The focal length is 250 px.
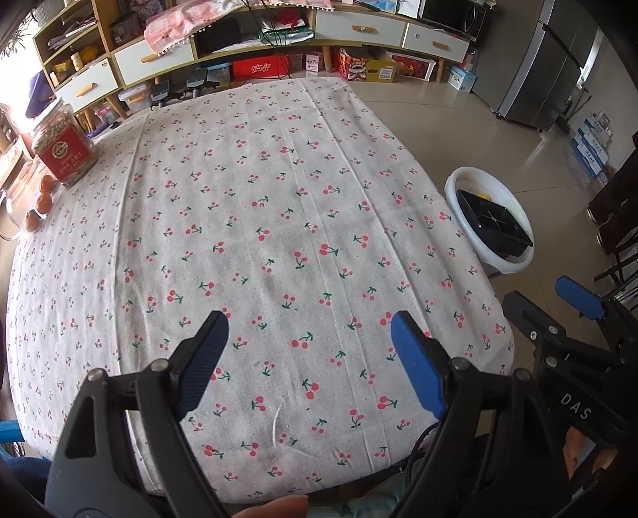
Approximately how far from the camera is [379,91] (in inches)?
37.87

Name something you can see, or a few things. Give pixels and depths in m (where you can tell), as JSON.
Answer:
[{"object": "bench", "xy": [279, 199], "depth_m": 0.257}, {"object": "jar", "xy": [64, 147]}]

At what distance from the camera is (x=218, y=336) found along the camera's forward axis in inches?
3.91

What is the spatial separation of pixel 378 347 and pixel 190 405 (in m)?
0.164

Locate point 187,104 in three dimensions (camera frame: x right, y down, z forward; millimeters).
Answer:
(-219, -263, 345)

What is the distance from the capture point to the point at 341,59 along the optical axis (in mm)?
941

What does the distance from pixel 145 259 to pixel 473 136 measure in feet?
4.195

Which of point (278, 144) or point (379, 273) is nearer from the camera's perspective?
point (379, 273)

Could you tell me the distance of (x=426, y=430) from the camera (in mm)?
154

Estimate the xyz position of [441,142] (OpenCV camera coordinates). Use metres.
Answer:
(0.533, -0.437, 0.816)

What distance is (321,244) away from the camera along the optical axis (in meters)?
0.234

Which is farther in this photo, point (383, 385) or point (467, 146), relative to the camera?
point (467, 146)

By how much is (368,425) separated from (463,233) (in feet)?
0.762

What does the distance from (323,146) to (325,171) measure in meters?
0.046

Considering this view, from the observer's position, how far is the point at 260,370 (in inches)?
7.14

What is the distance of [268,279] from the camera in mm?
218

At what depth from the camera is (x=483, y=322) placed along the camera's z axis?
0.205 meters

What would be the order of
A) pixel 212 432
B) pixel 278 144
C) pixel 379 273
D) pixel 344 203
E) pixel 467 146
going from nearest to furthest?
pixel 212 432, pixel 379 273, pixel 344 203, pixel 278 144, pixel 467 146
